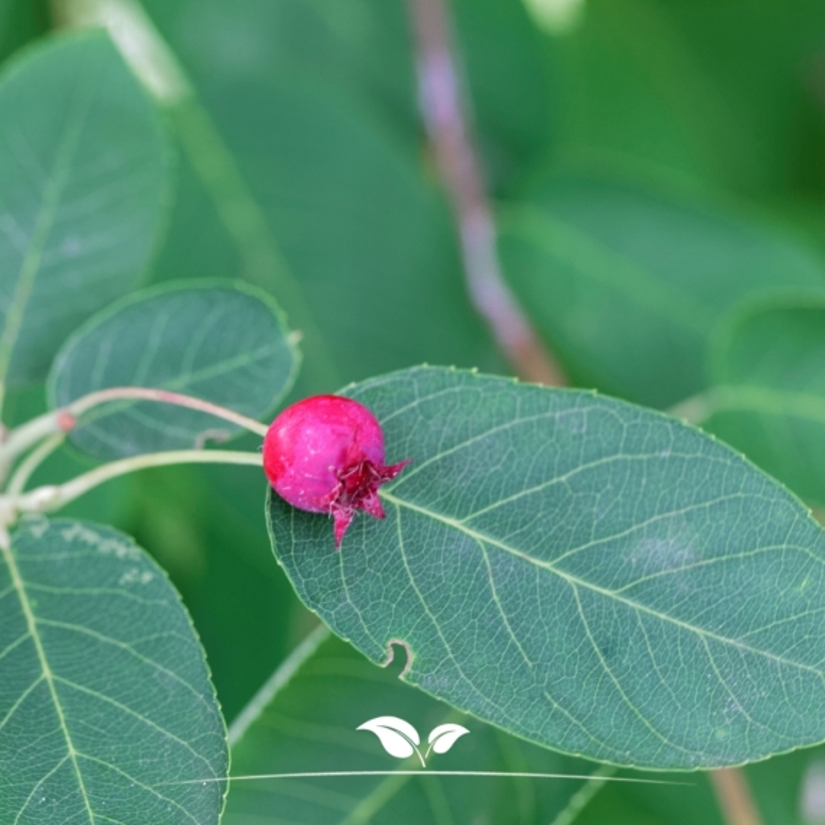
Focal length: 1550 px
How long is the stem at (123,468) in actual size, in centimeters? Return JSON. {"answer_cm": 2}
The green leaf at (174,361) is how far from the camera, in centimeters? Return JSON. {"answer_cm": 12}
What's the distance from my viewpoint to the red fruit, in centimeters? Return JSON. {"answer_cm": 10}
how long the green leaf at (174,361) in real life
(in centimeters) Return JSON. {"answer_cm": 2}
